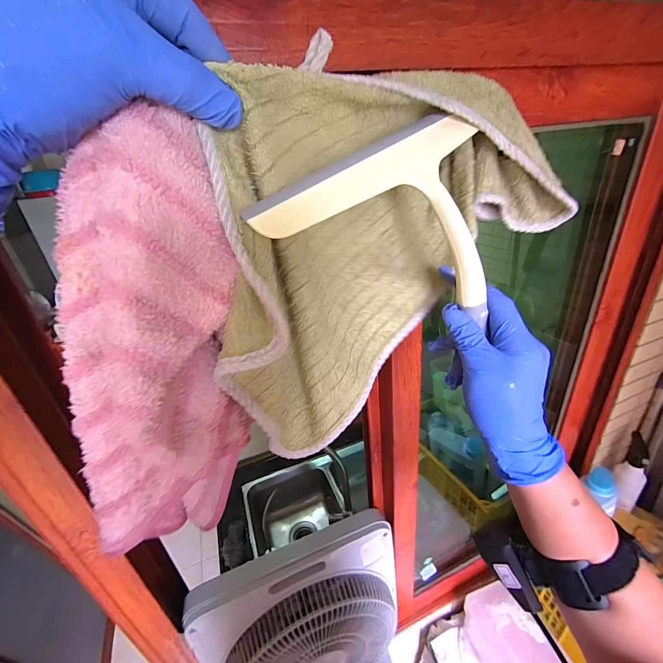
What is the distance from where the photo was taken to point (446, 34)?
0.297 metres

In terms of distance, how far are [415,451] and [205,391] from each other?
0.438 meters

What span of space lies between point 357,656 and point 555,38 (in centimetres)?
97.5

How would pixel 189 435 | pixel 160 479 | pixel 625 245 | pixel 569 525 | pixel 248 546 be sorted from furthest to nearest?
pixel 248 546 > pixel 625 245 > pixel 569 525 > pixel 160 479 > pixel 189 435

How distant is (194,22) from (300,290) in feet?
0.438

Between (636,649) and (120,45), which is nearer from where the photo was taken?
(120,45)

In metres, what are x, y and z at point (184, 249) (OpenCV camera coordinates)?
(-0.073, -0.041, 0.160)

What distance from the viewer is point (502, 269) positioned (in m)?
1.545

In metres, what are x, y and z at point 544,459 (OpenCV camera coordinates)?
(0.156, 0.094, 0.237)

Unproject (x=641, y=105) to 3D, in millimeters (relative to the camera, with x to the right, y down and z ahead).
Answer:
(419, -306, 438)

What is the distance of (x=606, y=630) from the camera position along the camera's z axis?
0.781 ft

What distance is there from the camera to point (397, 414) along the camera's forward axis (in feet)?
1.591

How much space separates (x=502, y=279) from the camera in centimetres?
157.1

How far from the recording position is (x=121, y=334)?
143mm

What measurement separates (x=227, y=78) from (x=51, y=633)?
2303mm

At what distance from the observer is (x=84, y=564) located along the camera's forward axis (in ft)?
1.233

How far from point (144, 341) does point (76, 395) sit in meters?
0.070

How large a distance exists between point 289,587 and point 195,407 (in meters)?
0.517

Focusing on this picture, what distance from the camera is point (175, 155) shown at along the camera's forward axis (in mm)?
153

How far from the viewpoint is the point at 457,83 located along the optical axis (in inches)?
9.33

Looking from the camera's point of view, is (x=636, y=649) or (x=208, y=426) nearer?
(x=208, y=426)

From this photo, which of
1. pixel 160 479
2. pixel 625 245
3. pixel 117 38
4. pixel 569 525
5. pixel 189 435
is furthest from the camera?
pixel 625 245

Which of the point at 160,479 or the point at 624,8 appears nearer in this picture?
the point at 160,479
